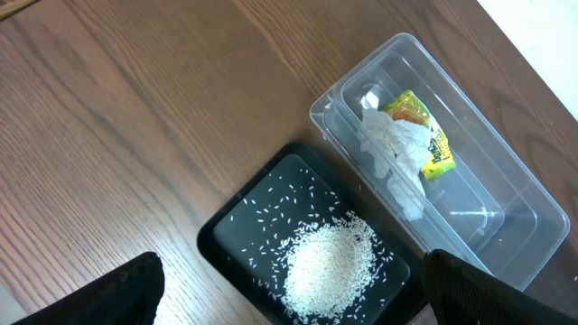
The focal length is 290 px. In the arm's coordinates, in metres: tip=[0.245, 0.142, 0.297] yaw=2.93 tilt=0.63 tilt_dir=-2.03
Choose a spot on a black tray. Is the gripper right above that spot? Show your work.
Black tray: pixel (233, 236)
Going straight down, the gripper lands at: (248, 221)
Offset right in the picture ≈ -0.020 m
Offset up in the picture ≈ -0.019 m
Picture right, in the arm's axes = (cos(yaw), sin(yaw)) = (cos(2.93), sin(2.93)) = (-0.978, 0.210)
Picture up, in the arm's axes = (-sin(yaw), cos(yaw)) = (-0.210, -0.978)
Move = offset right * picture right + offset up * picture up = -0.020 * (-0.978, 0.210) + (-0.019) * (-0.210, -0.978) = (0.024, 0.014) m
Goal = tip + move = (0.245, 0.142) + (0.024, 0.014) = (0.269, 0.156) m
Distance to move = sqrt(0.024^2 + 0.014^2) = 0.028 m
Lined up (within 0.02 m)? 0.028 >= 0.02, so no
